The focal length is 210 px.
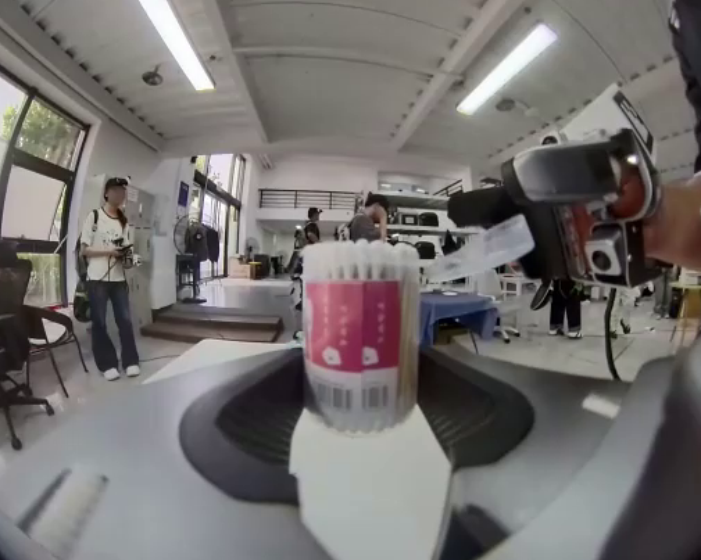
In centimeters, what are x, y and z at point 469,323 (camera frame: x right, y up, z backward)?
(125.8, -49.3, -204.7)

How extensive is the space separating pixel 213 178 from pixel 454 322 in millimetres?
6271

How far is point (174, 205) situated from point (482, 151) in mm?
5573

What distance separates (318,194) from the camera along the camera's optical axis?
721.9 cm

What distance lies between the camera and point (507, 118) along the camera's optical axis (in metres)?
1.809

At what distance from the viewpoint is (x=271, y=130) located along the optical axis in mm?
2463

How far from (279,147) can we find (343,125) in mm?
987

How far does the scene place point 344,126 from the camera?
8.005ft

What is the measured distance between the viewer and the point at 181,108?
166.5 centimetres

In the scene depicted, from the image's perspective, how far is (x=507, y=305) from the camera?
7.631ft

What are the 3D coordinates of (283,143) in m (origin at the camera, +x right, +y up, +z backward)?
(-0.988, 1.965, -2.554)

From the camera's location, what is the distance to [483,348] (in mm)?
2168

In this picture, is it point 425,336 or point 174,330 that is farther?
point 174,330

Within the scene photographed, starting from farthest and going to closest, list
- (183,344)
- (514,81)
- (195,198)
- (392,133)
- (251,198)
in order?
(251,198) > (195,198) > (392,133) > (183,344) > (514,81)

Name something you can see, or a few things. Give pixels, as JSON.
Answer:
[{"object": "cotton swab container", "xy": [361, 338]}]

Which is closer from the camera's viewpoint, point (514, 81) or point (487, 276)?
point (514, 81)

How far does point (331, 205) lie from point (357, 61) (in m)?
6.102

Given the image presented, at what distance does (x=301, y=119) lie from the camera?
2.248 metres
